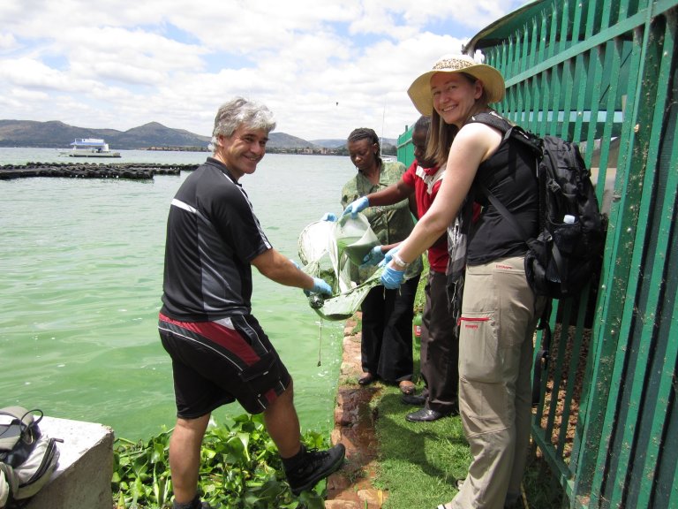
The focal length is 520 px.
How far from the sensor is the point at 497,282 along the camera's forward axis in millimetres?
2162

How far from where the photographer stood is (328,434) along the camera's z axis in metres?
4.00

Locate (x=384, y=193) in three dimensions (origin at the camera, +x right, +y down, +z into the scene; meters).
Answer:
(0.33, -0.44, 3.82)

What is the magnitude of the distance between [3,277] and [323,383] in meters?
6.98

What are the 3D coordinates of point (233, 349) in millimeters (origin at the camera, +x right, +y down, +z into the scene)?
(-496, 446, 2467)

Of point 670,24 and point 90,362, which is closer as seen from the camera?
point 670,24

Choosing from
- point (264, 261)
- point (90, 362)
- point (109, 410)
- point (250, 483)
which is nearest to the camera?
point (264, 261)

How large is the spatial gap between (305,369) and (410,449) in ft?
7.76

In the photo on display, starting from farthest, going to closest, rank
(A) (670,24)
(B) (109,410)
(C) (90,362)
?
(C) (90,362) > (B) (109,410) > (A) (670,24)

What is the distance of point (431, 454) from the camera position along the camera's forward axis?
3.18 metres

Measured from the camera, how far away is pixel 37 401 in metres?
4.81

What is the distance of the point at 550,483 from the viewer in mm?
2713

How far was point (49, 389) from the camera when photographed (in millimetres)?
5074

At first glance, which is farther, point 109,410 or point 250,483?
point 109,410

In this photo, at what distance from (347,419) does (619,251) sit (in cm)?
232

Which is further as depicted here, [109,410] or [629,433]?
[109,410]

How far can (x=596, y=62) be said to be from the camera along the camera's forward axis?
7.27 ft

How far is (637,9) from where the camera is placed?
199 centimetres

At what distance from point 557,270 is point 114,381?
4.60 metres

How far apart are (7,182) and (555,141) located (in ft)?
114

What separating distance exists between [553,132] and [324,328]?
15.3ft

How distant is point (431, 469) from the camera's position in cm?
304

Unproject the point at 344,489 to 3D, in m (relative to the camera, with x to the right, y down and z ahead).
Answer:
(0.03, 1.30, 2.90)
